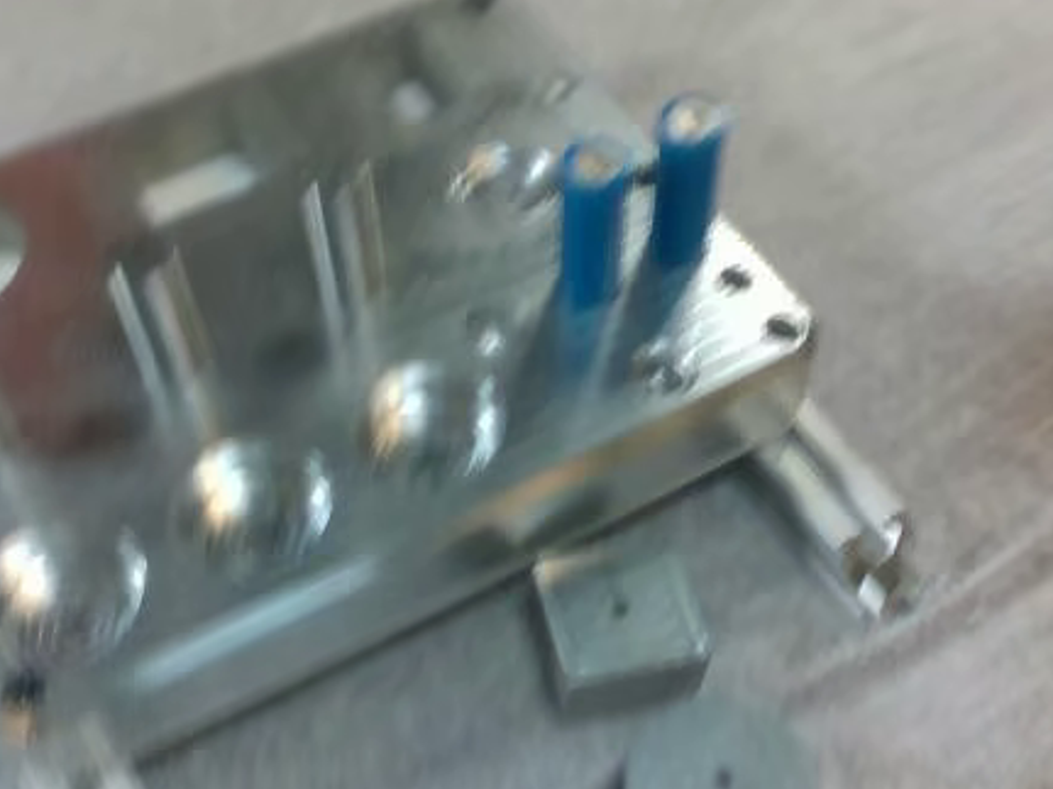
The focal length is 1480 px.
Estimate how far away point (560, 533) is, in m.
0.413
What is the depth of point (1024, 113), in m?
0.541
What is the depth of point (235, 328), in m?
0.412
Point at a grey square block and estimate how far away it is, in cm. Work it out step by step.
Pixel: (629, 638)
Endpoints: (546, 639), (700, 613)
Apparent size = √((700 - 546)² + (639 - 613)²) = 156 px
True size ≈ 4.2 cm
Depth = focal length × true size / apparent size = 1480 × 4.2 / 156 = 39.8 cm
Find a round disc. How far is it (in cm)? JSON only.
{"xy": [719, 775], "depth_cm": 37.7}
